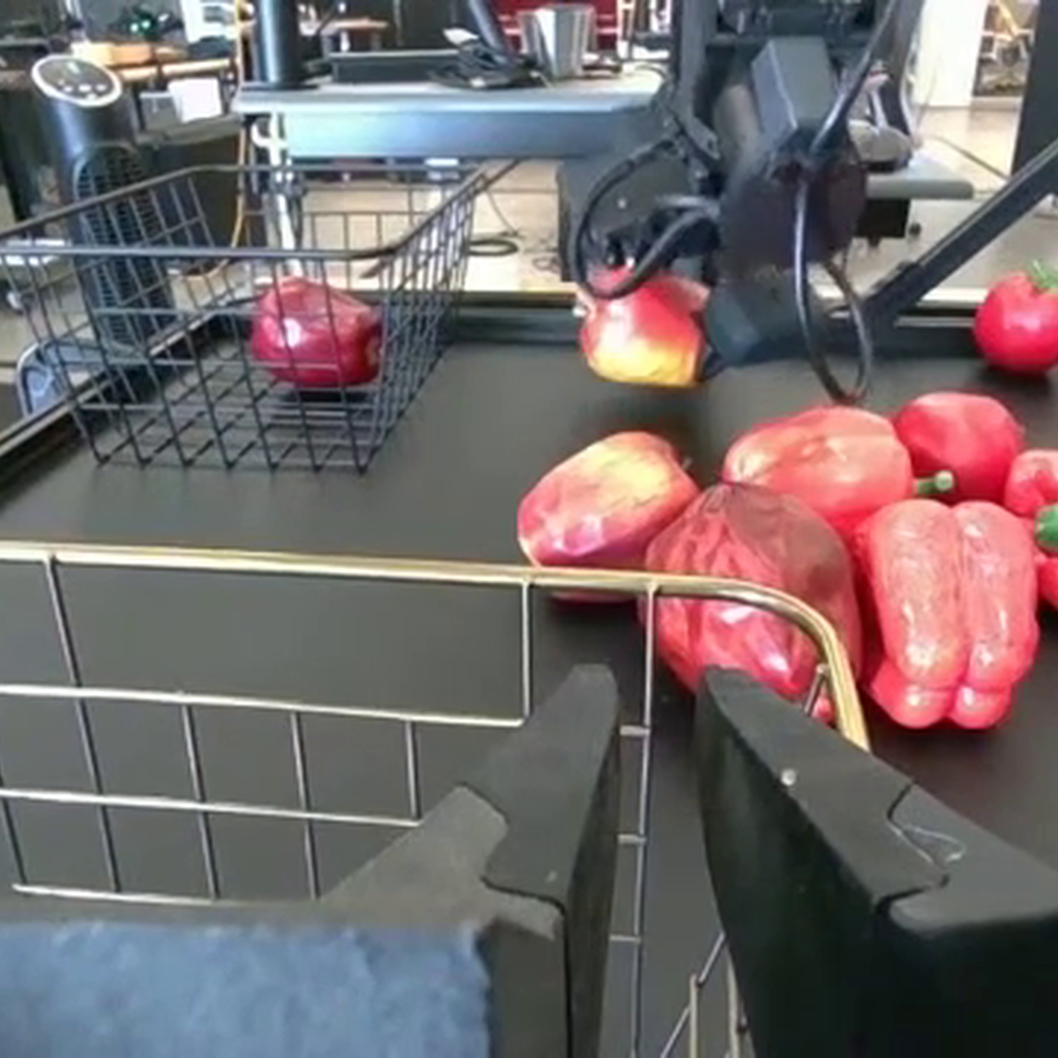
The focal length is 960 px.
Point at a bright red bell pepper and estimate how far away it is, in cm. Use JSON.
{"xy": [312, 324], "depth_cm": 53.8}
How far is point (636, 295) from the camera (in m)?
0.532
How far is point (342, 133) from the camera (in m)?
1.045
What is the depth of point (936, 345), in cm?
72.5
